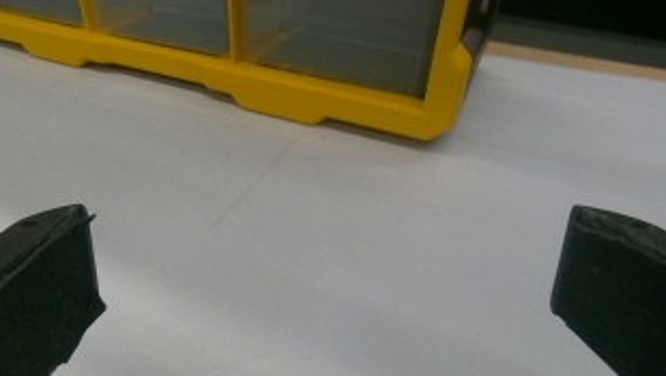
The camera is separated from the point at 293,271 by 187 millimetres.
The scene depth at the point at 278,95 is 277 millimetres.
The point at 488,155 has a depth from the camera of 269 millimetres.
From the viewpoint of this photo, the point at 95,18 is 313 millimetres away.
Looking at the point at 121,325 and the point at 636,291, the one further back is the point at 121,325.
